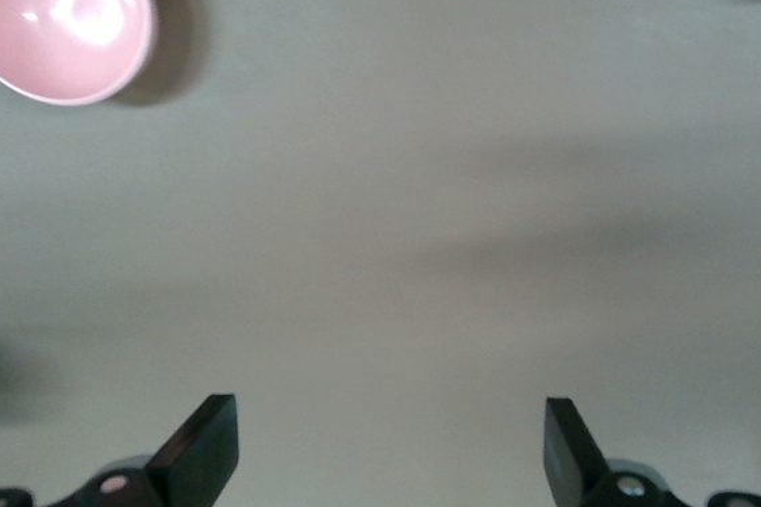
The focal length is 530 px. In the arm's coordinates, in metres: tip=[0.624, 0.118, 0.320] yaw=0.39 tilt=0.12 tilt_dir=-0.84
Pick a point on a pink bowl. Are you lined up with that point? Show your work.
Pink bowl: at (69, 2)
Spot straight below the gripper: (400, 206)
Error right in the image: about -0.254 m
Error up in the image: about 0.171 m
Image right, in the arm's axes = (cos(yaw), sin(yaw)) = (cos(0.39), sin(0.39)) = (0.925, 0.380)
Image up, in the arm's axes = (-sin(yaw), cos(yaw)) = (-0.380, 0.925)
Move = error right * image right + error up * image up = -0.254 * (0.925, 0.380) + 0.171 * (-0.380, 0.925) = (-0.300, 0.062) m
Target = tip + move = (0.624, 0.118) + (-0.300, 0.062) = (0.324, 0.180) m
Distance to move = sqrt((-0.300)^2 + 0.062^2) = 0.306 m
Lined up (within 0.02 m)? 0.306 >= 0.02, so no
